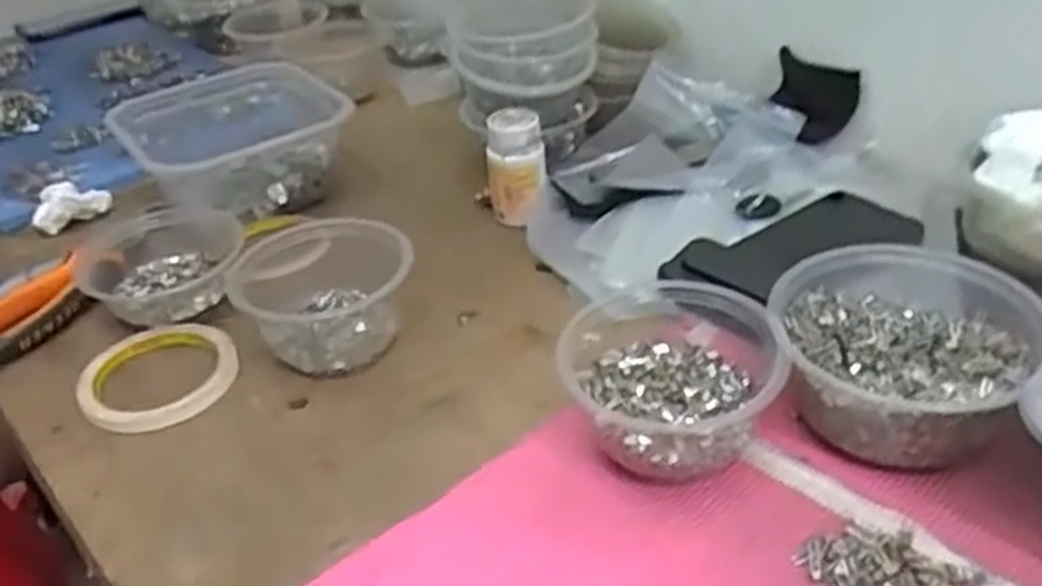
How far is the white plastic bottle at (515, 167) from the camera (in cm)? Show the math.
Opposite edges: (512, 107), (519, 227)
Real size: about 9.5 cm
Apparent size = sqrt((519 - 512)^2 + (227 - 107)^2) = 120 px
Focal length: about 900 px
Distance from the camera = focal length * real size / apparent size = 900 * 9.5 / 120 = 71.2 cm
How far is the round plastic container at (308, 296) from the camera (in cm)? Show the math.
Opposite edges: (226, 274), (408, 274)
Real size: about 12.4 cm
Apparent size = 408 - 226 = 182 px
Distance from the camera = focal length * real size / apparent size = 900 * 12.4 / 182 = 61.3 cm
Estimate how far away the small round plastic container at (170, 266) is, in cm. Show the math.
Opposite edges: (76, 285), (245, 236)
Real size: about 13.0 cm
Apparent size = sqrt((245 - 76)^2 + (285 - 236)^2) = 176 px
Distance from the camera = focal length * real size / apparent size = 900 * 13.0 / 176 = 66.5 cm
